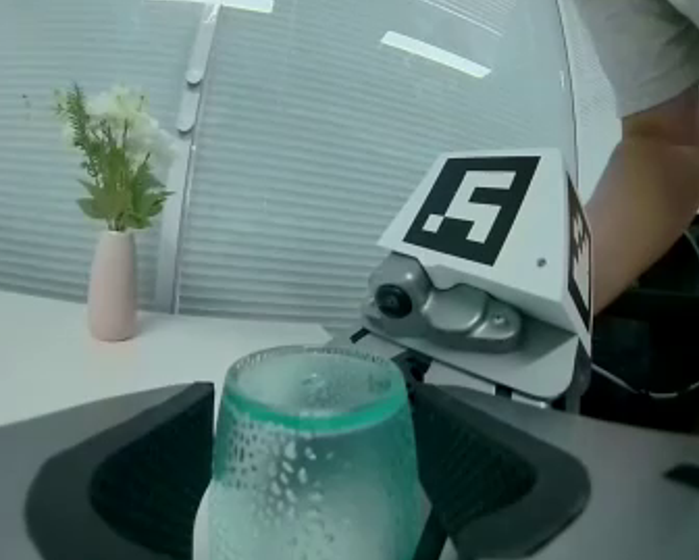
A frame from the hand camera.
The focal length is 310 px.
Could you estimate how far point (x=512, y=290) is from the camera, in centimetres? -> 11.2
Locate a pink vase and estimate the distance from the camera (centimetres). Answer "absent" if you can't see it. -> (x=115, y=288), 29.8cm
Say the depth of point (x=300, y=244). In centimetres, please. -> 58.9
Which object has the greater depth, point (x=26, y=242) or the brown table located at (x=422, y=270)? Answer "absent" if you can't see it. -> absent
